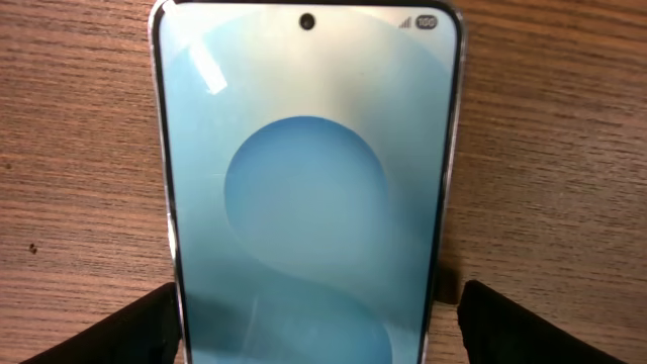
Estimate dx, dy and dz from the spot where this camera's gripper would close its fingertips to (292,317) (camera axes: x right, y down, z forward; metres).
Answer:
(-0.008, 0.003, -0.006)

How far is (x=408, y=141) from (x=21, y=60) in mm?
97

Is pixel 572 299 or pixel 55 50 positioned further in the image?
pixel 572 299

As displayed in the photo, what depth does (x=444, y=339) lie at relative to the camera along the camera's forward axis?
10.3 centimetres

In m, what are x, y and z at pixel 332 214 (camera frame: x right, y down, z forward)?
(0.002, 0.008, 0.082)

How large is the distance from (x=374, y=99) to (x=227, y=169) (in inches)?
1.51

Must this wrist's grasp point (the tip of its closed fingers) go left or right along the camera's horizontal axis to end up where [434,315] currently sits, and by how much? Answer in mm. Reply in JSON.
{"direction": "right", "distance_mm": 35}

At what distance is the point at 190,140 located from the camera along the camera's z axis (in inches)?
3.04

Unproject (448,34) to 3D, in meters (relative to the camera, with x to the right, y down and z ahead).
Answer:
(0.029, -0.034, 0.075)

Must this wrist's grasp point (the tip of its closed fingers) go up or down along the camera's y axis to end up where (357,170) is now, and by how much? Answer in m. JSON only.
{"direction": "up", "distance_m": 0.037}

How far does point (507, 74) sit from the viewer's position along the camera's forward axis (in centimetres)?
8.3

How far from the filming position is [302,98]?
2.97 inches

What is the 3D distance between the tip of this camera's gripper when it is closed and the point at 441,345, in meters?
0.043

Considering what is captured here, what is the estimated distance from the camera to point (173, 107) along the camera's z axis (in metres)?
0.076

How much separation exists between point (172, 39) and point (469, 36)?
0.231ft

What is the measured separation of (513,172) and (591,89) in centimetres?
2.8

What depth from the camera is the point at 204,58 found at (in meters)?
0.073

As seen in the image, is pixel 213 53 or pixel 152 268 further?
pixel 152 268

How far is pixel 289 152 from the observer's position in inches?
3.07

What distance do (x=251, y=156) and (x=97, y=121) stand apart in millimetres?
43

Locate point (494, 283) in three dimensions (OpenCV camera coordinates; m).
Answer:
(0.052, 0.031, 0.099)

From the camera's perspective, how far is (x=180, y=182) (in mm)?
80

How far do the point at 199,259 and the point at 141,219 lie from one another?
0.073ft

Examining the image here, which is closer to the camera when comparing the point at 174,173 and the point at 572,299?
the point at 174,173

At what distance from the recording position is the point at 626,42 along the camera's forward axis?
0.082m
